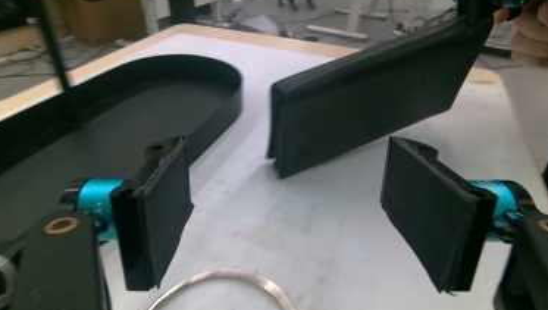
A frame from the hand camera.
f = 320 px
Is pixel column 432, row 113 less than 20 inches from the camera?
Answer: Yes.
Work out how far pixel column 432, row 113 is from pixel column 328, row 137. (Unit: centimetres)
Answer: 11
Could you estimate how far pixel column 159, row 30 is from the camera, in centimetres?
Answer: 209
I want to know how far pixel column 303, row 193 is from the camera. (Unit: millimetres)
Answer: 250
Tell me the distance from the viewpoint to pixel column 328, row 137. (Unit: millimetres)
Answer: 257
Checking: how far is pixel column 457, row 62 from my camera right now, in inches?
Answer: 10
